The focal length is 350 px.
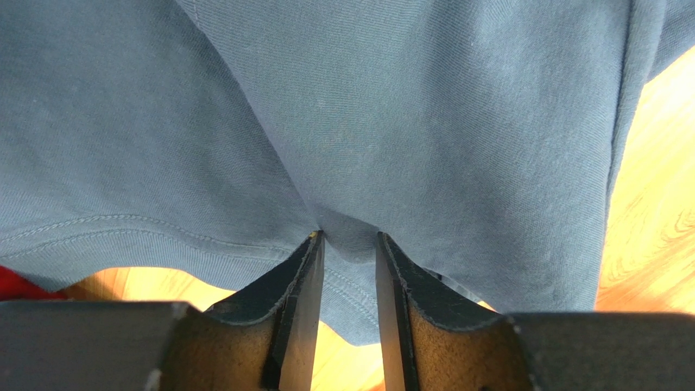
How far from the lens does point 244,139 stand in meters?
0.129

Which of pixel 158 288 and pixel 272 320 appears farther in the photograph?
pixel 158 288

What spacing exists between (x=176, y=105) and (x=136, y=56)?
0.018 metres

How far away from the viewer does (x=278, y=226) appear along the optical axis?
0.499 feet

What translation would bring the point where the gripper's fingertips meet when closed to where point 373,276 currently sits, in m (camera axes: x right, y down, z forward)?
(0.011, 0.019, 0.025)

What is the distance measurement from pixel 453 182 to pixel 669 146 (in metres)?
0.121

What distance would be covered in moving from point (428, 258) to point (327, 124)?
0.077 meters

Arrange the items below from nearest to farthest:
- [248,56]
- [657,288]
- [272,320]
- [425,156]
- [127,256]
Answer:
[272,320], [248,56], [425,156], [127,256], [657,288]

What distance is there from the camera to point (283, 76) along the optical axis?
10.6 centimetres

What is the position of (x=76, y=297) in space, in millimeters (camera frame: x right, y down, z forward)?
(-132, 47, 167)

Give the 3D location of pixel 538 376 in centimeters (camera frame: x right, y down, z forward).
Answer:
(1.6, 1.5, 2.9)

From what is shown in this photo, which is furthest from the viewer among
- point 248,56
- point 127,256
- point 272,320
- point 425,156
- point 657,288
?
point 657,288

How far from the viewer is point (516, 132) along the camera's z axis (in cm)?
11.5

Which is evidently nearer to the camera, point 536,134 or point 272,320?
point 272,320

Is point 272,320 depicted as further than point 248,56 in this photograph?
No

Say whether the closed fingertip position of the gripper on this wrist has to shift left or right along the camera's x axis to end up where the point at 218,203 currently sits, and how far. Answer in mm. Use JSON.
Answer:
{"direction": "left", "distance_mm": 53}

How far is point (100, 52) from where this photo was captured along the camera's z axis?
0.109 meters

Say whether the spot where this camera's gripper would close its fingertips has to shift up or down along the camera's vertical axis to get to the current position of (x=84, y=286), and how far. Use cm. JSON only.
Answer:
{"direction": "down", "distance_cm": 2.2}

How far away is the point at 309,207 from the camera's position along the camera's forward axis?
5.38 inches

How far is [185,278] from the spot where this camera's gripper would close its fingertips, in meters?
0.086

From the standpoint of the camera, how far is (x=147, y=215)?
0.473 feet

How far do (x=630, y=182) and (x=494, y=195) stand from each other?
10.3cm

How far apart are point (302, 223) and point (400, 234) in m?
0.042

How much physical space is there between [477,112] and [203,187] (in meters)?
0.103

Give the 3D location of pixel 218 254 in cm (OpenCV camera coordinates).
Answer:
(-6.0, 2.5, 15.8)

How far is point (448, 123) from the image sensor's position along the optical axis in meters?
0.121

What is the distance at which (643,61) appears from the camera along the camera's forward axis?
109mm
